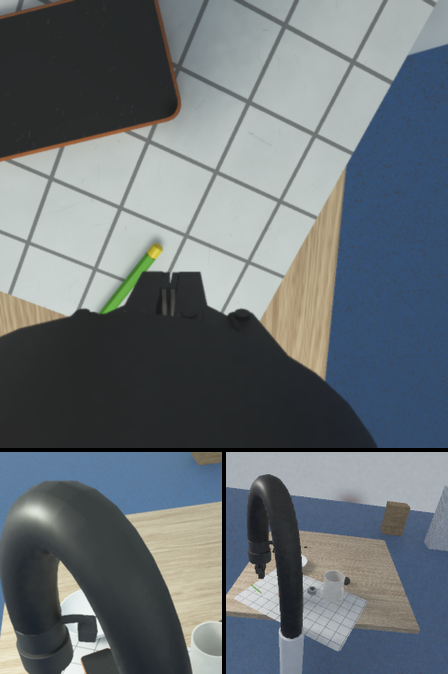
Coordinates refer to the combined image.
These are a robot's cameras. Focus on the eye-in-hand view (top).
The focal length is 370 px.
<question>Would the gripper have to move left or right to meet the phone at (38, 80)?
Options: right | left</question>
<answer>left</answer>
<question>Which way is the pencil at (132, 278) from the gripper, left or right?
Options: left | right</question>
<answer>left</answer>
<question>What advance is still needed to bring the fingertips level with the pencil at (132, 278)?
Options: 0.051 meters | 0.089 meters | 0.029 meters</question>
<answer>0.089 meters</answer>
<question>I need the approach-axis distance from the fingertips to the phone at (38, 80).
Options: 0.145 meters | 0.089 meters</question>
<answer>0.089 meters</answer>
